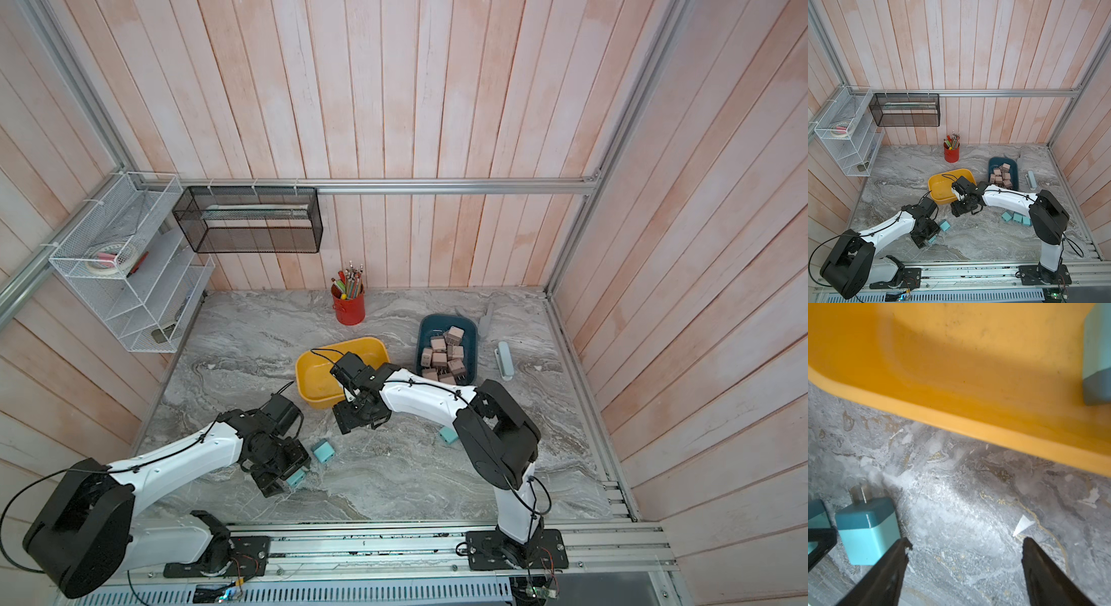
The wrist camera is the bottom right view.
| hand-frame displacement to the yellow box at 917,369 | Left by 3.9 cm, up by 8.4 cm, forward by 7.6 cm. |
